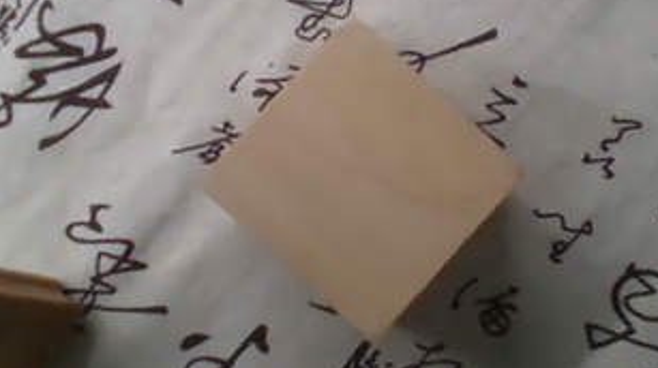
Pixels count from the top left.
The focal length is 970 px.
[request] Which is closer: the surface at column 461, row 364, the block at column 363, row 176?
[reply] block at column 363, row 176
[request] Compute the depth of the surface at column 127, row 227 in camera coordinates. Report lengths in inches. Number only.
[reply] 12.2
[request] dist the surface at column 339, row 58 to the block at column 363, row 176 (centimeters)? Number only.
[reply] 3.1
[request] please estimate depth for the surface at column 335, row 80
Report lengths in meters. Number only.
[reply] 0.247
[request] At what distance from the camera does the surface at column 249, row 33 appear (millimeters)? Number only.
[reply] 307
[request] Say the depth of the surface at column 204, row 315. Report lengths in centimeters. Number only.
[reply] 30.8
